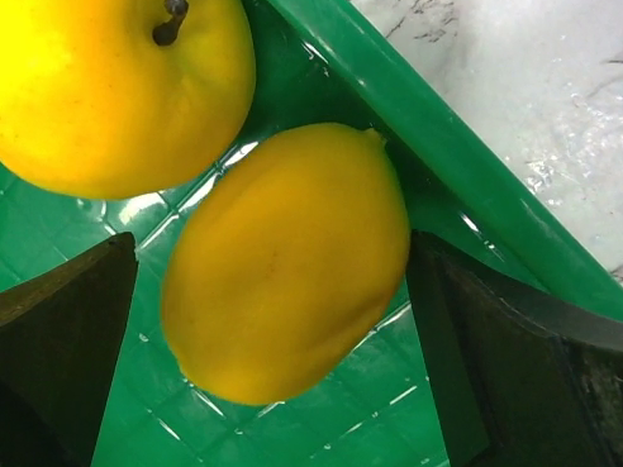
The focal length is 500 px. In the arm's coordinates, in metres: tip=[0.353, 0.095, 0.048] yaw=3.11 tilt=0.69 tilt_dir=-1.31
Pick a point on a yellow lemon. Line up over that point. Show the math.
Yellow lemon: at (286, 263)
Going straight down, the gripper lands at: (273, 247)
Offset right in the image ≈ 0.013 m
Offset up in the image ≈ 0.008 m (measured in the arm's xy plane; from this camera angle, the point appears below the landing spot)
Image right, in the arm's axes = (cos(yaw), sin(yaw)) = (cos(3.11), sin(3.11)) = (-1.000, 0.032)
Image up, in the arm's axes = (-sin(yaw), cos(yaw)) = (-0.032, -1.000)
Move = offset right · image right + offset up · image up = 0.013 · (-1.000, 0.032) + 0.008 · (-0.032, -1.000) = (-0.013, -0.008) m
New position = tip + move = (0.353, 0.095) + (-0.013, -0.008) = (0.340, 0.087) m
Length of the move = √((-0.013)² + (-0.008)²) = 0.015 m
Lined up before the move (within 0.02 m)? 0.015 < 0.02, so yes
